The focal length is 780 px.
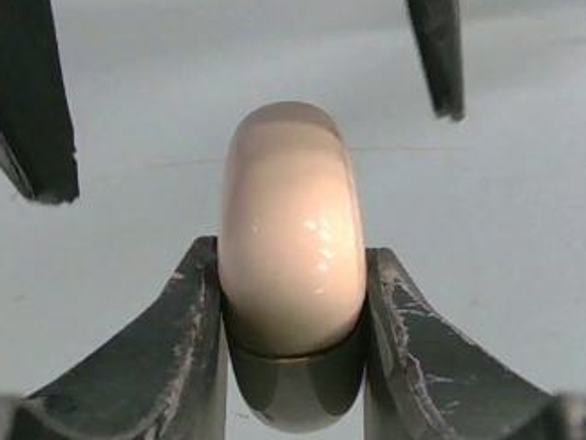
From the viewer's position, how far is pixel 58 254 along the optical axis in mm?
443

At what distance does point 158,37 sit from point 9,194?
140 mm

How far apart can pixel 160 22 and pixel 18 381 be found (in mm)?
245

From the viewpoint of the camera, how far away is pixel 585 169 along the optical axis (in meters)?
0.443

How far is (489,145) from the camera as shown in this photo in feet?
1.492

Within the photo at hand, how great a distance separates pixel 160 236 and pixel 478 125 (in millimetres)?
198

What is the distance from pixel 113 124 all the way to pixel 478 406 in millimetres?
429

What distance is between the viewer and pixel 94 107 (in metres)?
0.488

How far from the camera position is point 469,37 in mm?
494

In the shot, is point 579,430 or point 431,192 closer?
point 579,430

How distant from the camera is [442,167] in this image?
0.450 meters

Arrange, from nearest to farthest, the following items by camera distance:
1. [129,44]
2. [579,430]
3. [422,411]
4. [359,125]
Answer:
[579,430] → [422,411] → [359,125] → [129,44]

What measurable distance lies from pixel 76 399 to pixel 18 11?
95 millimetres

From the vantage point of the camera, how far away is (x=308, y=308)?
11.2 centimetres

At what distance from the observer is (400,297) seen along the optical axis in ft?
0.378

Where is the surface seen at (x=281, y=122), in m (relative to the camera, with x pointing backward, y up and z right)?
(-0.127, 0.016, -0.002)

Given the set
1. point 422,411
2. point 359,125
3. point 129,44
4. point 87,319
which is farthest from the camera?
point 129,44

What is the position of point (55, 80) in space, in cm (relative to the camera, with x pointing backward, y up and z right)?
(-15.7, 2.8, -4.8)

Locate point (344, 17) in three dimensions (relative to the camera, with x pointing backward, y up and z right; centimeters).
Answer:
(-50.9, 13.5, 3.5)

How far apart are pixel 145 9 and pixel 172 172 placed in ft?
0.436

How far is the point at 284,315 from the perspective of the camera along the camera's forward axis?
113 mm

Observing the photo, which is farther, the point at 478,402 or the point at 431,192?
the point at 431,192

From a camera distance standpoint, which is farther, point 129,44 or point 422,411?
point 129,44
